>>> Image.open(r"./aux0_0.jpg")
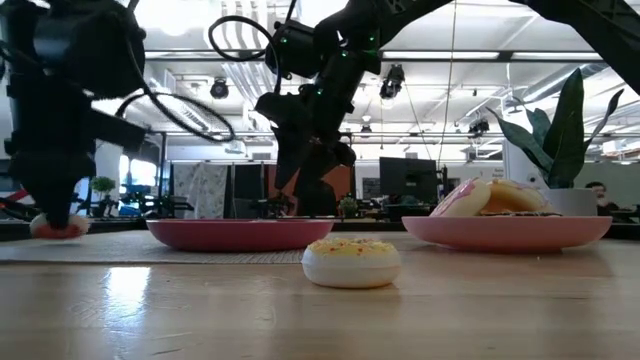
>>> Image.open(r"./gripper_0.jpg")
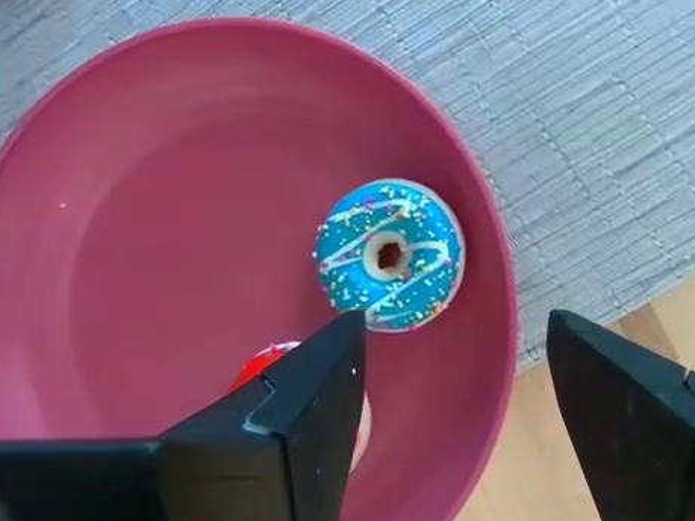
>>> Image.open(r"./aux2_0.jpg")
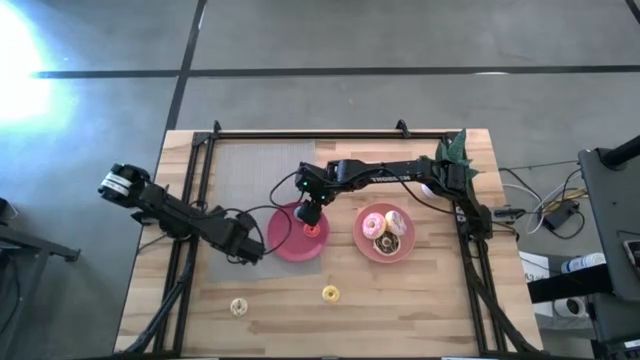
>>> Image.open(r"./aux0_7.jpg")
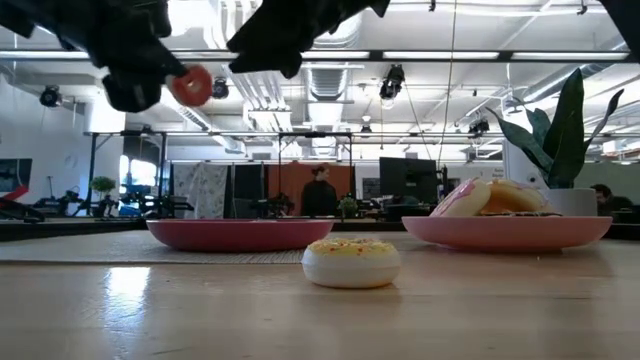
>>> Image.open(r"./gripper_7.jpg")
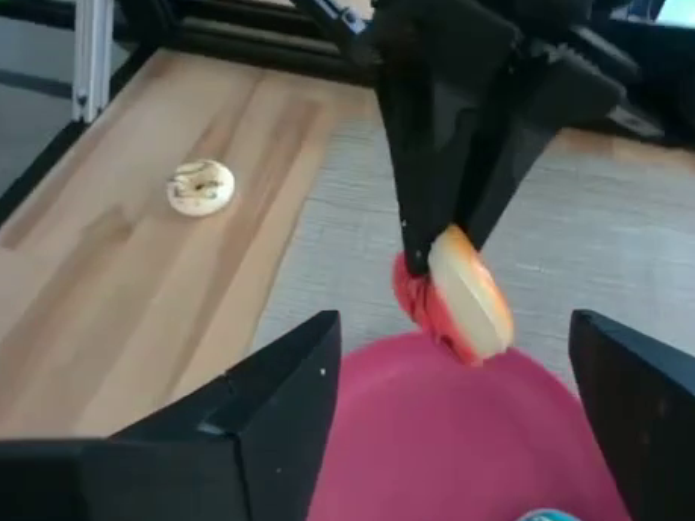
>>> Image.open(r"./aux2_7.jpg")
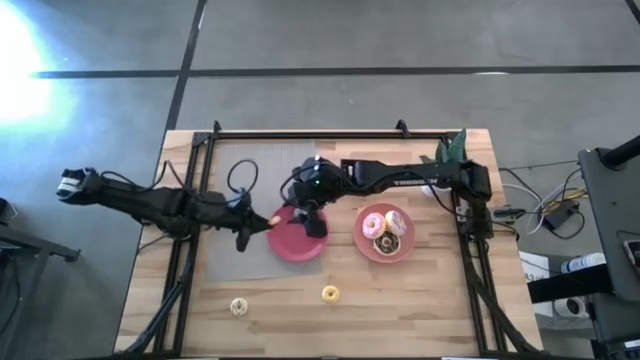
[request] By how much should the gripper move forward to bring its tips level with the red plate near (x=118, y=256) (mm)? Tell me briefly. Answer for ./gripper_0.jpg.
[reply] Approx. 79 millimetres.
